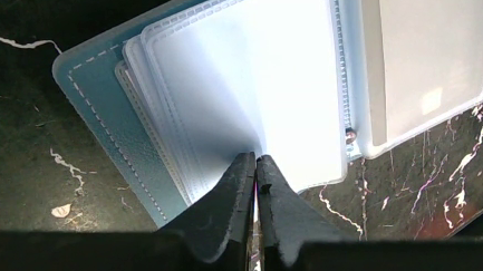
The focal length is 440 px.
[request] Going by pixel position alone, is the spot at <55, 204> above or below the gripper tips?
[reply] In the shot, the spot at <55, 204> is below the gripper tips.
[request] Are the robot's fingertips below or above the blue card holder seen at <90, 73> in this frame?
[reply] In the frame, the robot's fingertips are below the blue card holder seen at <90, 73>.
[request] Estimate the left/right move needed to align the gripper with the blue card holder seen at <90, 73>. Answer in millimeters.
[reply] 37 millimeters to the left or so.
